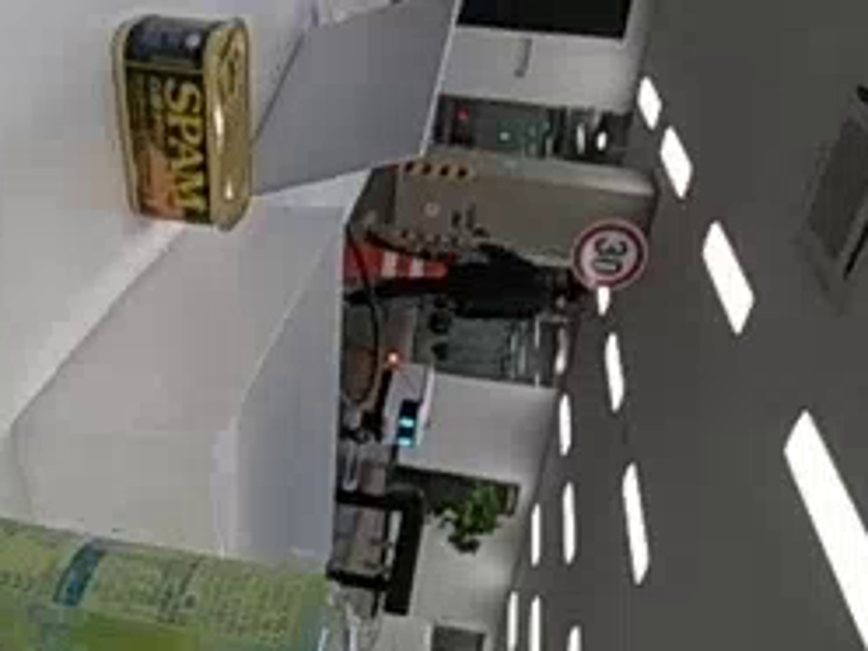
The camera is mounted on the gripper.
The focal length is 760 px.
> Grasp planning: width of the rectangular can?
6.6 centimetres
> Determine the length of the rectangular can.
9.4 centimetres
> Tell me: the bottle or the rectangular can, which is nearer the camera?
the bottle
> What's the length of the vector from the bottle at pixel (117, 607) to the white bin at pixel (134, 383)?
11.6 centimetres
